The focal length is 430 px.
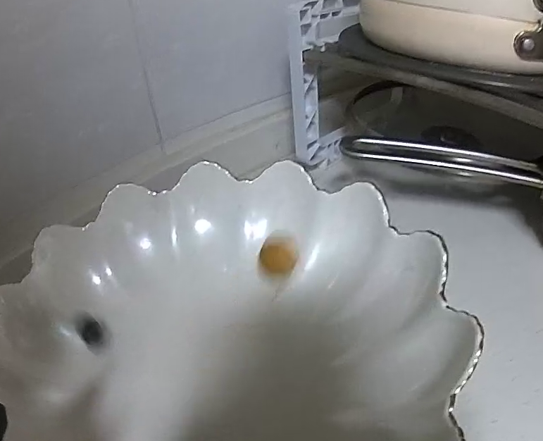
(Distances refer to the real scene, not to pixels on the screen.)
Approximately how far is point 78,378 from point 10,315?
6.2 cm

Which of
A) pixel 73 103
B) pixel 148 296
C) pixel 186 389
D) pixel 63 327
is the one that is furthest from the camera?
pixel 73 103

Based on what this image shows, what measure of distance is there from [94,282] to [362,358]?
18.8 centimetres

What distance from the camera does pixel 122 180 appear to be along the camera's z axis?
14.45 inches

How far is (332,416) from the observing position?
205mm

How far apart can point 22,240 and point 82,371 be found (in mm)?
140

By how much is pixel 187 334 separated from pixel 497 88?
0.835 feet

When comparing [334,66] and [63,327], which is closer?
[63,327]

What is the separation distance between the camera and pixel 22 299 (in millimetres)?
248

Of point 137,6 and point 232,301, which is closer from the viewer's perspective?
point 232,301

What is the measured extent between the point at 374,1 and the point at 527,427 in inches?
12.17

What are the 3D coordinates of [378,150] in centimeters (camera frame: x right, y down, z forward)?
(7.5, -5.3, 30.7)

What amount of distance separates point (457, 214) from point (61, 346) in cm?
32.2

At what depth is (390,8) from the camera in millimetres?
280

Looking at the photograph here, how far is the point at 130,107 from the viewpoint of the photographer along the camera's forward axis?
34.7 centimetres

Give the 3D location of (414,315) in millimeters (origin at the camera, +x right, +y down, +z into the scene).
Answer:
(74, 48, 213)

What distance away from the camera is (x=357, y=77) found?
407 millimetres

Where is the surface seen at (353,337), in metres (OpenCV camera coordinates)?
(0.047, 0.067, 0.240)

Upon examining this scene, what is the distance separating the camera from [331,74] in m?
0.375

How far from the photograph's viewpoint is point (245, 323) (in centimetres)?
26.8

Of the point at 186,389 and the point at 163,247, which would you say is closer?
the point at 186,389

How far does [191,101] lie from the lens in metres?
0.381

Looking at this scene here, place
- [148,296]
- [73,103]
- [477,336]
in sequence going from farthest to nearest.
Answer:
[73,103] > [148,296] > [477,336]
